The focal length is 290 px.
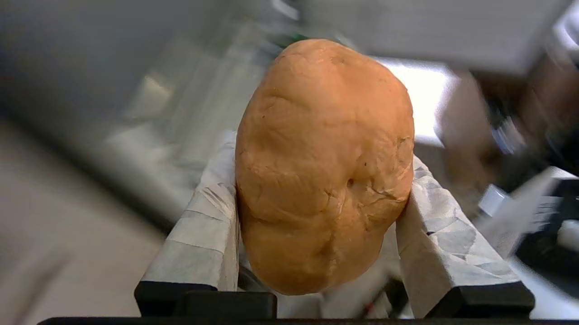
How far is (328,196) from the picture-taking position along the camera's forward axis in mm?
107

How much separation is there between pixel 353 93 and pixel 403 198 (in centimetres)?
4.8

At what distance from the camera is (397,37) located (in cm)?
67.6

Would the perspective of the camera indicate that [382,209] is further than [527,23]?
No

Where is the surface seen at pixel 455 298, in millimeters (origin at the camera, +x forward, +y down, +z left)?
(82, 37, -46)

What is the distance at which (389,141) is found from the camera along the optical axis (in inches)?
4.27

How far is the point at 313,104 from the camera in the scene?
0.097m

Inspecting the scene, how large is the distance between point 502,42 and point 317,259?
2.434 feet

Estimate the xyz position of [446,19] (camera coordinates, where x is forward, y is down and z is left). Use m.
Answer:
(0.617, -0.311, -0.330)

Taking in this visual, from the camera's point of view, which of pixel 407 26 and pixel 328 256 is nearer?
pixel 328 256

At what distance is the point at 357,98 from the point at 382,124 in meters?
0.013

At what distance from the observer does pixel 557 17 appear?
1.859 ft

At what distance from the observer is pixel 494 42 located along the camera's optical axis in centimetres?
63.0

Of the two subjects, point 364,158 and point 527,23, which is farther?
point 527,23

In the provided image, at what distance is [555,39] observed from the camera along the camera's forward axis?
0.603 meters

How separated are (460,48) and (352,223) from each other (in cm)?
71.6

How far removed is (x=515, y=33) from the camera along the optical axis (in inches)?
23.91

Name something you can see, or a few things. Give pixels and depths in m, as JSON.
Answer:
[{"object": "orange-tan bread roll", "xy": [323, 166], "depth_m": 0.102}]
